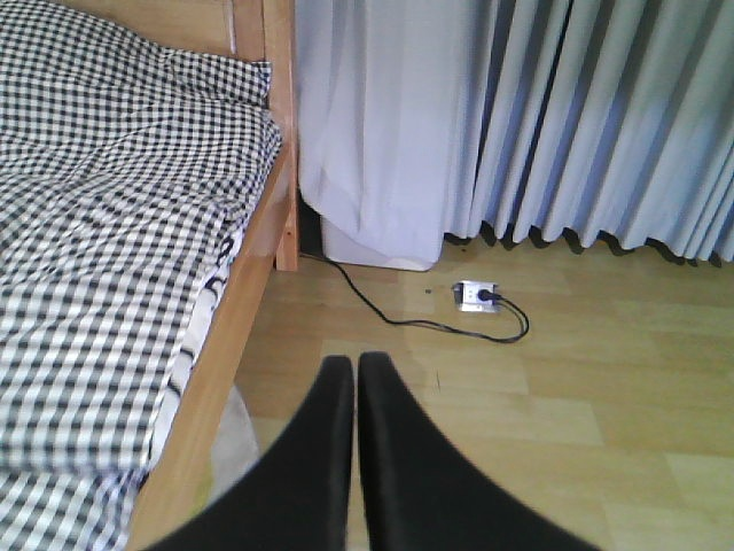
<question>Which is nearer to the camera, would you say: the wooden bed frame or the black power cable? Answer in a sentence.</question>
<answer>The wooden bed frame is nearer.</answer>
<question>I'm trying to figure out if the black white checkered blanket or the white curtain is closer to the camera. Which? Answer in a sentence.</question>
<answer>It's the black white checkered blanket.</answer>
